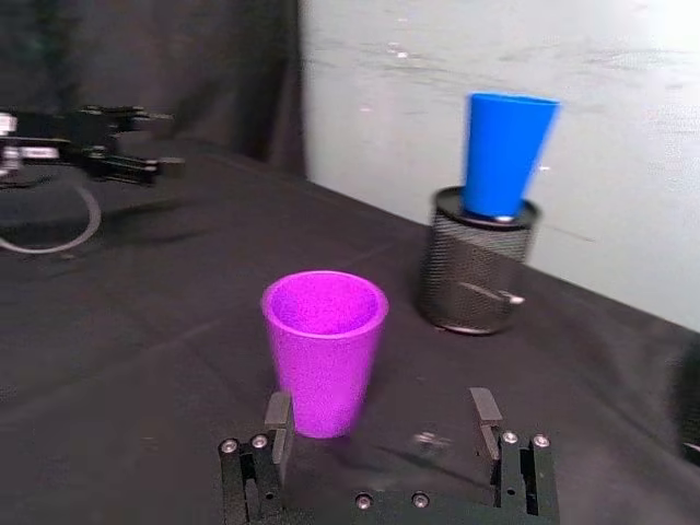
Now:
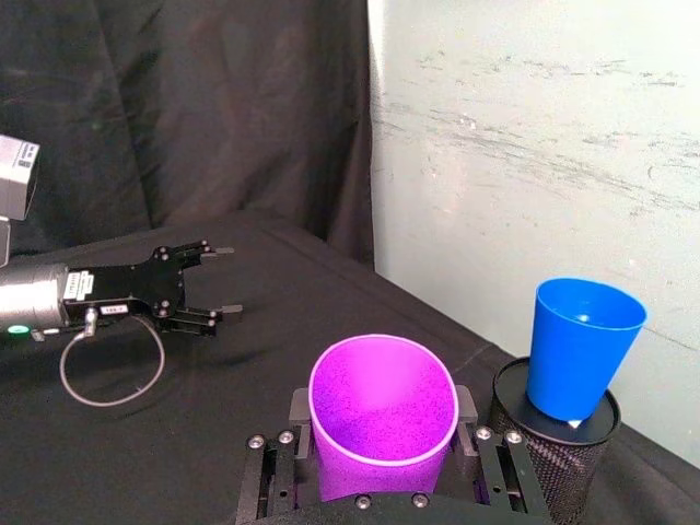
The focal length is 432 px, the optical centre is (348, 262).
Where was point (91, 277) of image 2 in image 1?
[14, 118]
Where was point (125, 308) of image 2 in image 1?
[51, 153]
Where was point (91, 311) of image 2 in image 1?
[12, 149]
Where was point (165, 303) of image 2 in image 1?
[98, 147]
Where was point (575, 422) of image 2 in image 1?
[503, 218]
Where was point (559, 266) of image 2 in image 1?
hidden
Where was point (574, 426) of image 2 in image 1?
[501, 220]
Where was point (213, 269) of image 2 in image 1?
hidden
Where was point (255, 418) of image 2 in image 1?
[193, 275]
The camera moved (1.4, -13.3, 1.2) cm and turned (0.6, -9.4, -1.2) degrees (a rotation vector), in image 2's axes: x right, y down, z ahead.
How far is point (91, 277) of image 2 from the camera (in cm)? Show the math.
In image 1: (14, 118)
Lens distortion: small
With the camera's turn undone = (14, 118) rotated by (-0.6, 9.4, 1.2) degrees = (119, 132)
Parallax in y = 132 − 277 = -145 px
Pixels from centre = 132 − 262 = -130 px
Depth = (focal length × move down − pixels from centre × move ahead) / parallax = (432 × (-13.3) − (-130) × 1.2) / (-145) = (-5745.6 − (-156)) / (-145) = -5589.6 / (-145) = 38.5 cm
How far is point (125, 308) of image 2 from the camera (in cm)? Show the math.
In image 1: (51, 153)
Lens distortion: small
With the camera's turn undone = (51, 153) rotated by (-0.6, 9.4, 1.2) degrees = (148, 162)
Parallax in y = 162 − 308 = -146 px
Pixels from centre = 162 − 262 = -100 px
Depth = (focal length × move down − pixels from centre × move ahead) / parallax = (432 × (-13.3) − (-100) × 1.2) / (-146) = (-5745.6 − (-120)) / (-146) = -5625.6 / (-146) = 38.5 cm
